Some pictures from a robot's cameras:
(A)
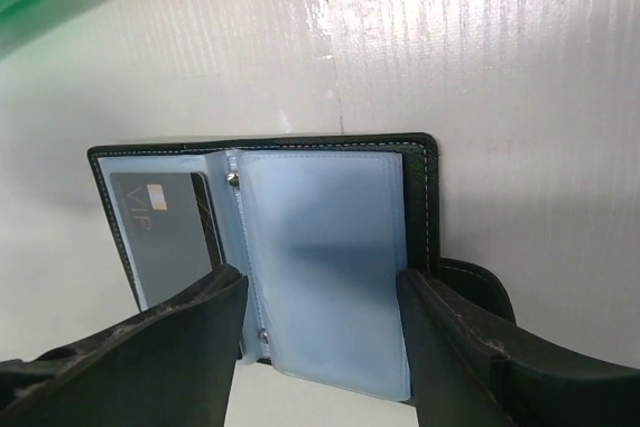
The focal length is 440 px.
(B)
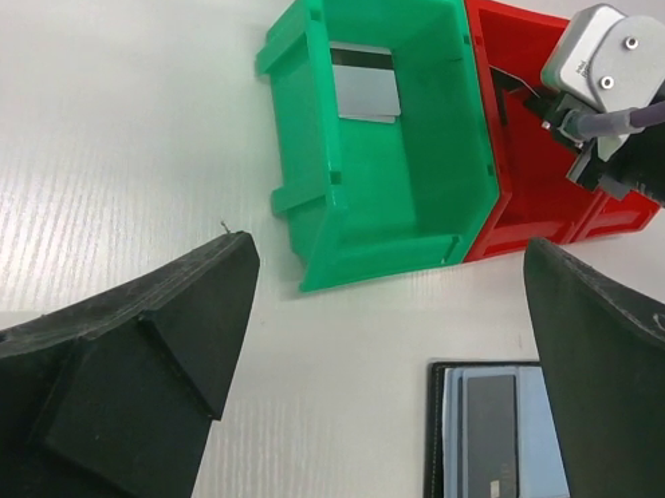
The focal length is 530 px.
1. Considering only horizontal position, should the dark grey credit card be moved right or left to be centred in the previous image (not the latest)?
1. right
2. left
1
